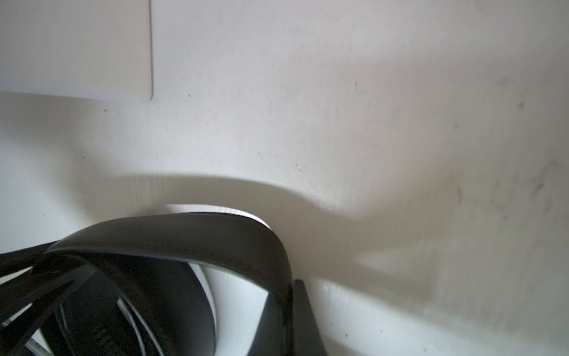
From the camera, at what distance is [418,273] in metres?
0.095

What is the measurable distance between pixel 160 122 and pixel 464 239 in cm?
16.3

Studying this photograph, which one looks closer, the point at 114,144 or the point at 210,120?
the point at 210,120

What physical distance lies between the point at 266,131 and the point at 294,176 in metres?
0.025

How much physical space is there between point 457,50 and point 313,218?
0.084 metres

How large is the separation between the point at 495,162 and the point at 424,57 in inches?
1.75

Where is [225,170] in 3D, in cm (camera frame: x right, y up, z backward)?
(-3.3, 0.4, -11.5)

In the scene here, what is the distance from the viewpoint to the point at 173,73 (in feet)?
0.378

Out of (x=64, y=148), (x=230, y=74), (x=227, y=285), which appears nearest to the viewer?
(x=230, y=74)

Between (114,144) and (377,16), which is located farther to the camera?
(114,144)

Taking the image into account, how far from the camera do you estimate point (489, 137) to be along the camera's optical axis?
7.5 cm

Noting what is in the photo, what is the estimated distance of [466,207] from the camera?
0.082 m

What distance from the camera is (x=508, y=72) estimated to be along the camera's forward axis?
0.070 meters

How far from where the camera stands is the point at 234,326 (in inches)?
5.50

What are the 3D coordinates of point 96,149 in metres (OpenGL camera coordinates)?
(-0.138, 0.019, -0.150)

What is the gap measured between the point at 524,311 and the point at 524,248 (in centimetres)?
2.6

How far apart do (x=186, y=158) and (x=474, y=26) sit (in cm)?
13.9

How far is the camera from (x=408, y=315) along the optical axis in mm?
100

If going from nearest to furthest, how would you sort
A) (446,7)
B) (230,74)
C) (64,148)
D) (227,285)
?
(446,7), (230,74), (227,285), (64,148)

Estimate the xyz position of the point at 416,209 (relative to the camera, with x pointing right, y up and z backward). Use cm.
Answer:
(5.6, -1.3, -8.8)

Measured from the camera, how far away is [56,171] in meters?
0.174

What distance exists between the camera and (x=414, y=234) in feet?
0.299

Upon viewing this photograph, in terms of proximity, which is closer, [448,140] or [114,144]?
[448,140]
